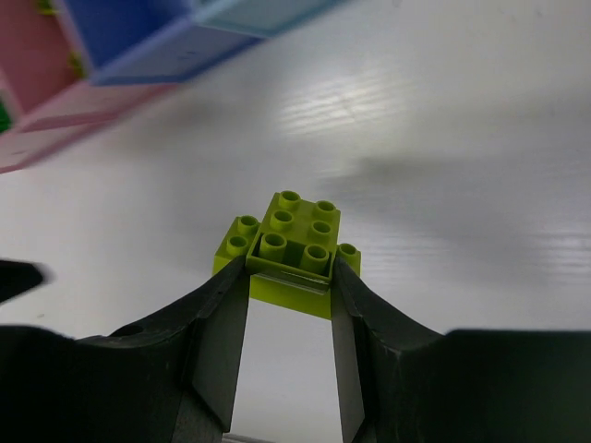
Is it pixel (317, 68) or the lego seen at (294, 251) that's closer to the camera?
Answer: the lego seen at (294, 251)
Can you estimate how far pixel (74, 322) is from the lego seen at (294, 251) in mm?
Answer: 377 millimetres
Distance between pixel (7, 192) and pixel (329, 53) please
[mm]
Answer: 356 millimetres
Estimate how far pixel (23, 122) lies from pixel (557, 171) in the physical scene. [mm]
Answer: 299 millimetres
Judging from the image, how far is pixel (317, 68) from pixel (511, 99) in mm?
Answer: 106 millimetres
